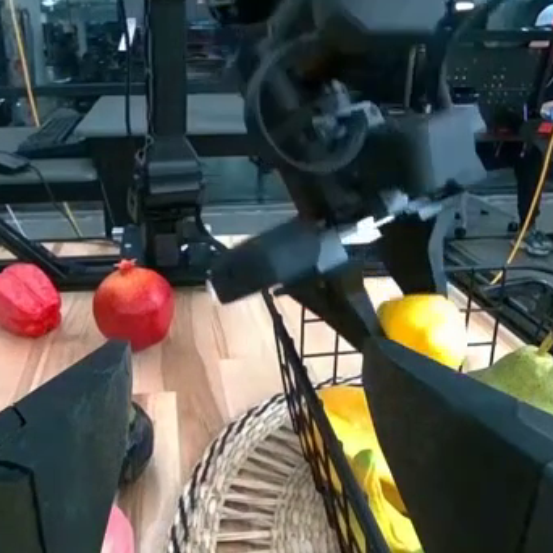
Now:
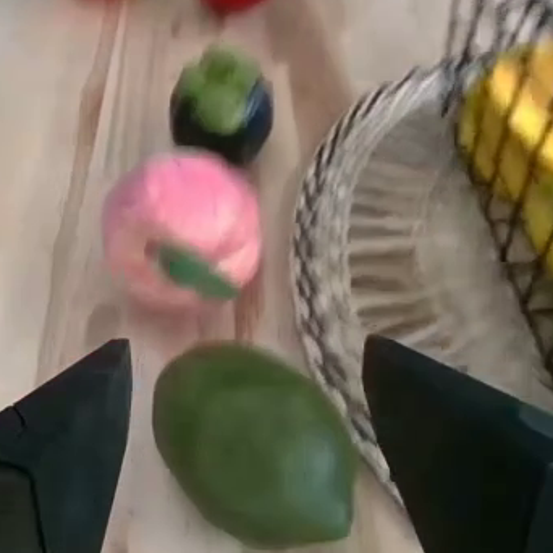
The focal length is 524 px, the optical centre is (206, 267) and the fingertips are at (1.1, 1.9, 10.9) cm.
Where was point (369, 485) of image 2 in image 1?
out of view
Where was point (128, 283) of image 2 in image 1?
out of view
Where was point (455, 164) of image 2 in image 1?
[306, 477]
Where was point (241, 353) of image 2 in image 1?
out of view
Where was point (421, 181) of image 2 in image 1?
[278, 492]
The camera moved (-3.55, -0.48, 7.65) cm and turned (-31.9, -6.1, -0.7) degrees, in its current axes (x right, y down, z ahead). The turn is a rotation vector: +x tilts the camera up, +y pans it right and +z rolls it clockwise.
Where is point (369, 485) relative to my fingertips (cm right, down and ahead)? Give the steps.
Same point in image 1: out of view, so can't triangulate
Depth ~ 21.0 cm
Right of the camera = (x - centre x) * depth / focal length = (369 - 206) * 21.0 / 524 = 6.5 cm
Down from the camera = (y - centre y) * depth / focal length = (485 - 267) * 21.0 / 524 = 8.7 cm
From the fingertips = (right, down, depth) - fingertips = (6.5, 8.7, 21.0) - (1.1, 1.9, 10.9) = (5.4, 6.8, 10.1) cm
Between the fingers? no
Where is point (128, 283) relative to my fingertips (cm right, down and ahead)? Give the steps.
Same point in image 1: out of view, so can't triangulate
Depth ~ 23.4 cm
Right of the camera = (x - centre x) * depth / focal length = (128 - 206) * 23.4 / 524 = -3.5 cm
Down from the camera = (y - centre y) * depth / focal length = (283 - 267) * 23.4 / 524 = 0.7 cm
From the fingertips = (right, down, depth) - fingertips = (-3.5, 0.7, 23.4) - (1.1, 1.9, 10.9) = (-4.6, -1.2, 12.5) cm
Between the fingers? no
